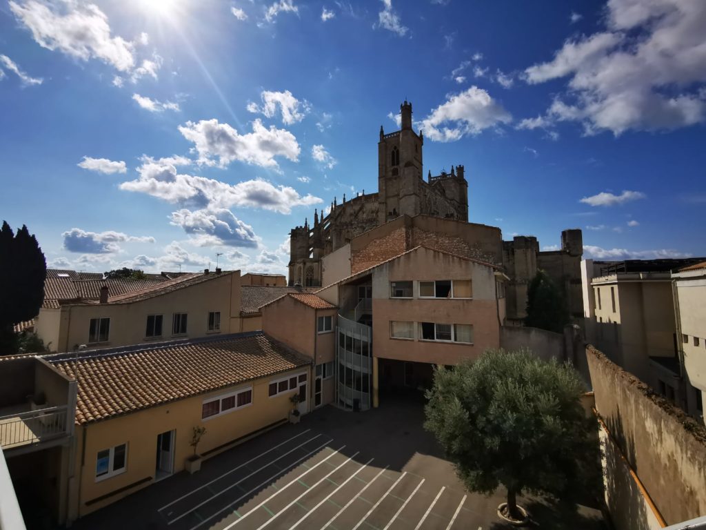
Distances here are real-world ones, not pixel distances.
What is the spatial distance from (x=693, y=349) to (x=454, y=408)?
1166 cm

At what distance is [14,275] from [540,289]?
38.5 meters

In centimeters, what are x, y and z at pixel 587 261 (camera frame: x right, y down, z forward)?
(1810, -24, 2638)

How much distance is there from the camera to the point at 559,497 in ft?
32.9

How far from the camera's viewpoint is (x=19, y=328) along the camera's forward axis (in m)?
23.8

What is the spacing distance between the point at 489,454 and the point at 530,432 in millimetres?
1455

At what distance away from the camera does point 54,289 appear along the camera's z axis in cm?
2828

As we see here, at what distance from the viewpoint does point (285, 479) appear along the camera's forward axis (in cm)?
1305

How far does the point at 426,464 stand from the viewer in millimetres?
14461

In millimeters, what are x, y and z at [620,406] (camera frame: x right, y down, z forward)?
(8134, 4302, 10359)

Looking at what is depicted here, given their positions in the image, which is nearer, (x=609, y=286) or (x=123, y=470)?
(x=123, y=470)

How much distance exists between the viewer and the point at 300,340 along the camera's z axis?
20.7 m

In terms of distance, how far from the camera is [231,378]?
51.2ft

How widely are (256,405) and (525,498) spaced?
11845 millimetres

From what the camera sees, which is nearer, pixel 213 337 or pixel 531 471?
pixel 531 471

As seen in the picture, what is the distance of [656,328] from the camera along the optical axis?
59.2 feet

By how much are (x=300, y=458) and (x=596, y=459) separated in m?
10.8

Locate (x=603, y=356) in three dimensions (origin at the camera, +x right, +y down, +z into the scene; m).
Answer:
(9.99, 3.64, 13.59)

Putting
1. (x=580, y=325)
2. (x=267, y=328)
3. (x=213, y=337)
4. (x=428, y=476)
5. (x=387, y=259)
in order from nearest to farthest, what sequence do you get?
(x=428, y=476) < (x=213, y=337) < (x=267, y=328) < (x=387, y=259) < (x=580, y=325)

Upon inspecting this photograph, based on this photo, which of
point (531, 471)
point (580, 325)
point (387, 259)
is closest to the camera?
point (531, 471)

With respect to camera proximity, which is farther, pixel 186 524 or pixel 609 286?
pixel 609 286

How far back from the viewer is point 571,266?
35.3 m

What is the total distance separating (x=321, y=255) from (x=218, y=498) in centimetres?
4987
